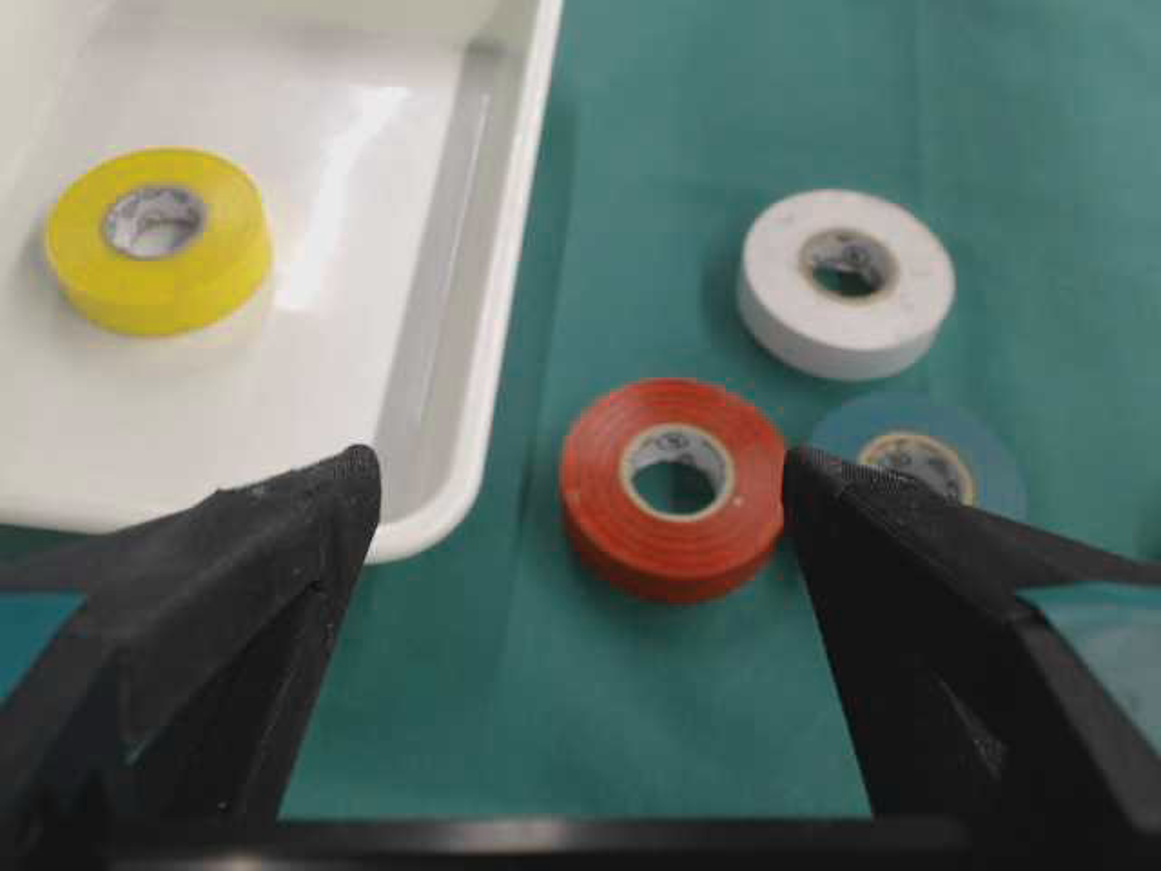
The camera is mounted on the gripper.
The yellow tape roll located at (158, 236) appears at a camera distance of 0.424 m.
The yellow tape roll located at (158, 236) is approximately 0.072 m in width.
A gripper closing on the white tape roll located at (868, 334) needs an opening of about 0.075 m.
Of the white tape roll located at (868, 334) and the orange tape roll located at (666, 557), the lower depth value goes to the orange tape roll.
Taking depth into account, the white tape roll located at (868, 334) and the yellow tape roll located at (158, 236) are 0.258 m apart.
